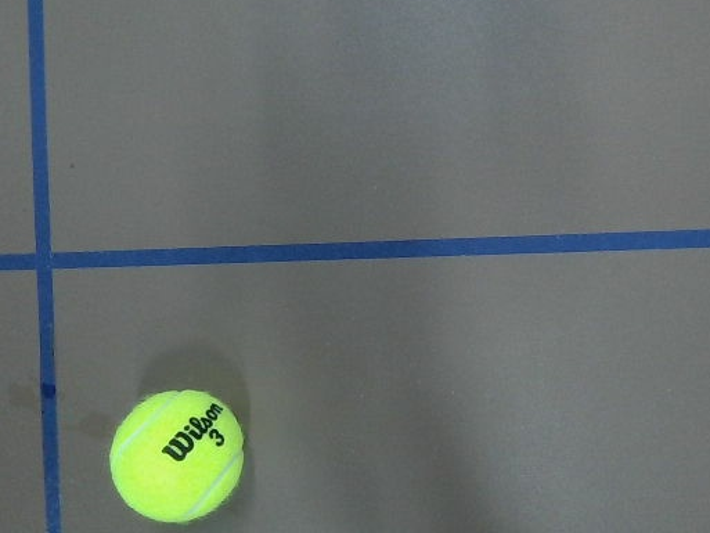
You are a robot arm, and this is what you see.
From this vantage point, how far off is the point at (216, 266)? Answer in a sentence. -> The point at (216, 266) sits 38.3 cm from the camera.
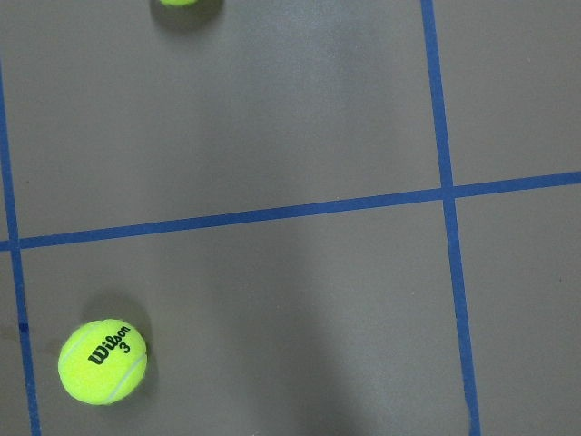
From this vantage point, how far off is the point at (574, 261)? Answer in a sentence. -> The point at (574, 261) sits 35.1 cm from the camera.
